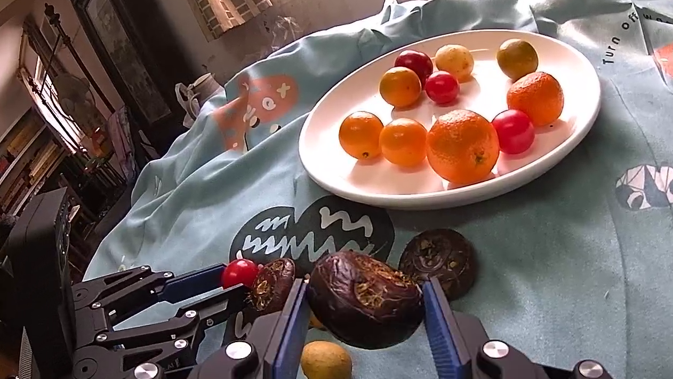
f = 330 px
The red cherry tomato seen at <513, 127> is how far from the camera? 18.8 cm
More than 2 cm wide: is that true of the dark fruit seen at <371, 308>? yes
Which one is farther, camera-wise: the yellow-green fruit seen at <327, 365> or the white oval plate seen at <377, 182>? the white oval plate
